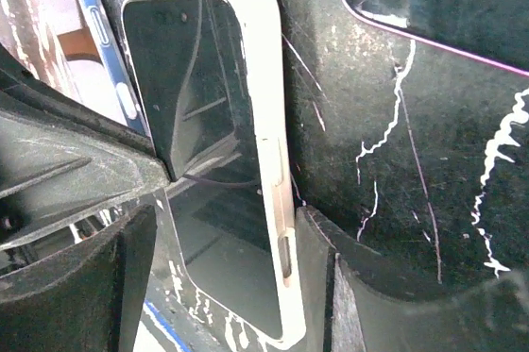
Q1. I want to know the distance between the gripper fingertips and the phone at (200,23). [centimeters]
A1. 7 cm

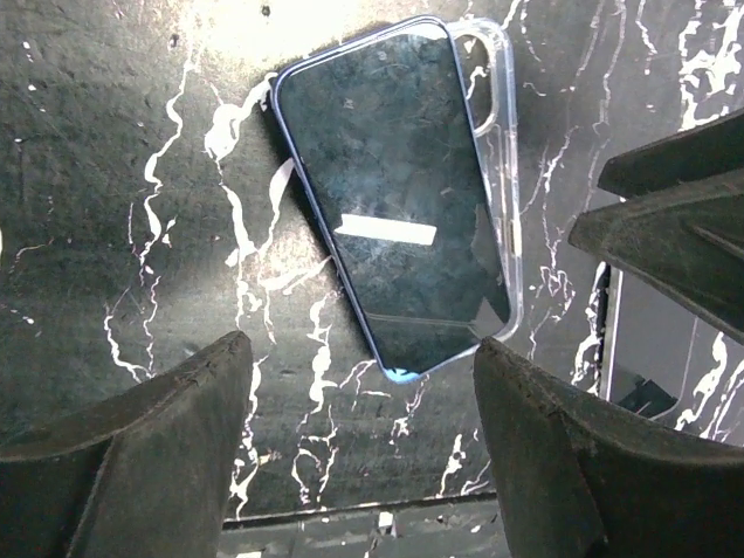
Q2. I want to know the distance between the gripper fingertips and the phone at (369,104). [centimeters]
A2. 9 cm

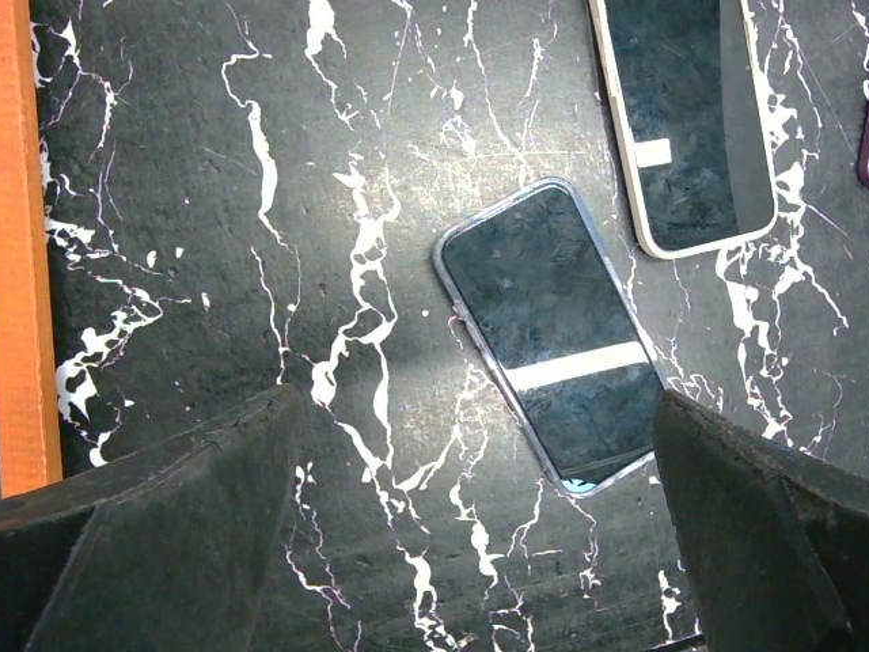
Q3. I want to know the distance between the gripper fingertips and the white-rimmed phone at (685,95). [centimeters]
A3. 21 cm

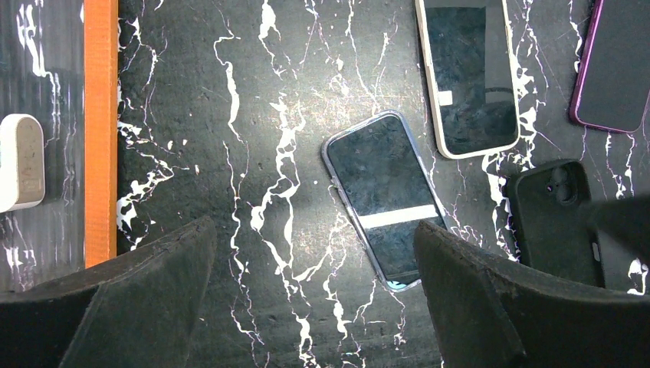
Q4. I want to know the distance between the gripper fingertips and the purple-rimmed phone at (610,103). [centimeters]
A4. 33 cm

